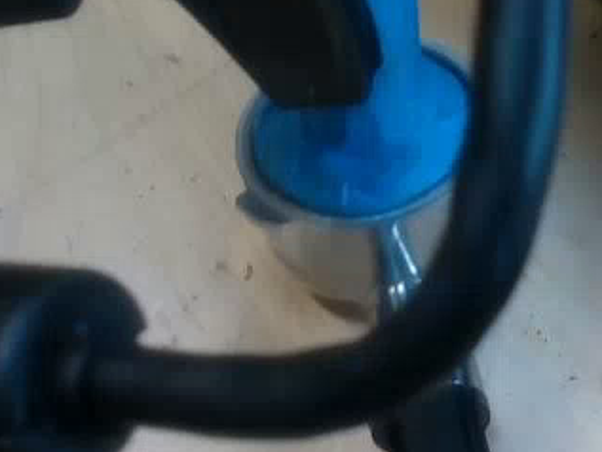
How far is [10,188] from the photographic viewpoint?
312mm

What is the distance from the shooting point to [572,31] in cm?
31.7

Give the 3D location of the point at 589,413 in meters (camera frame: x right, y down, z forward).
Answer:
(0.064, 0.041, 0.253)

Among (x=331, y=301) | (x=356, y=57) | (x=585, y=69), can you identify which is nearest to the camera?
(x=356, y=57)

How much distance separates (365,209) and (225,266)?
69mm

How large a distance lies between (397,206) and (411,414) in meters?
0.044

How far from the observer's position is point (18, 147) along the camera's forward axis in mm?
320

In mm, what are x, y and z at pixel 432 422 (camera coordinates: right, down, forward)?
(27, 40, 235)

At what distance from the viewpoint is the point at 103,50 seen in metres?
0.337

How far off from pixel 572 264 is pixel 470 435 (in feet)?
0.200

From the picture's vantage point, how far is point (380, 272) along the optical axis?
0.799ft

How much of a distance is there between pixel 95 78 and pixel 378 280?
124 millimetres

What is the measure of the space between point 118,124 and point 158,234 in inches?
1.57

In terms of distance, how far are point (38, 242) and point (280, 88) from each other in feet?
0.359

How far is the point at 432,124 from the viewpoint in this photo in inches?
9.12

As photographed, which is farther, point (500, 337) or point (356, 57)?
point (500, 337)

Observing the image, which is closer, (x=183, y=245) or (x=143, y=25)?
(x=183, y=245)

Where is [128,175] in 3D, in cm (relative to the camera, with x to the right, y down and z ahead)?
(-4.5, -1.3, 30.9)

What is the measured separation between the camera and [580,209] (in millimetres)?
283

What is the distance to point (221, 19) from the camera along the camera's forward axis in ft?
0.664

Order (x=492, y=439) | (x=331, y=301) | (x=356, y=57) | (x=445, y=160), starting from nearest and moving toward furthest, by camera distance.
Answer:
(x=356, y=57), (x=445, y=160), (x=492, y=439), (x=331, y=301)

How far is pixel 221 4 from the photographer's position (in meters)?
0.199

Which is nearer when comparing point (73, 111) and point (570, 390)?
point (570, 390)
